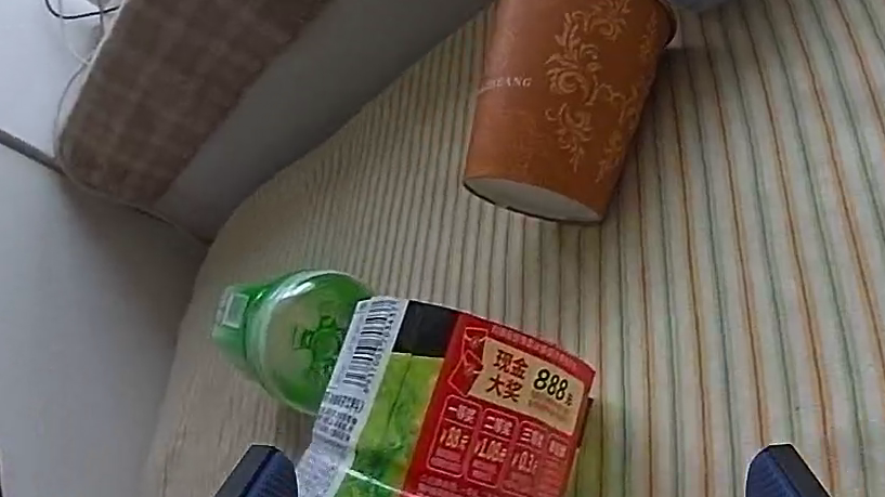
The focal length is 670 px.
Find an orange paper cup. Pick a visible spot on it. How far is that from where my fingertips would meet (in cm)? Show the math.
Where the fingertips would meet: pixel (529, 456), depth ≈ 12.9 cm
Orange paper cup: pixel (580, 35), depth ≈ 21.5 cm
Ahead = object depth - fingertip depth = 21.5 - 12.9 = 8.6 cm
Right of the fingertips ≈ 1.8 cm
Down from the fingertips ≈ -11.7 cm
Total distance = sqrt(ahead^2 + right^2 + down^2) = sqrt(8.6^2 + 1.8^2 + (-11.7)^2) = 14.6 cm
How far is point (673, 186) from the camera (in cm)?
23.0
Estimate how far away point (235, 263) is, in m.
0.523
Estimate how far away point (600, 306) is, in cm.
23.1
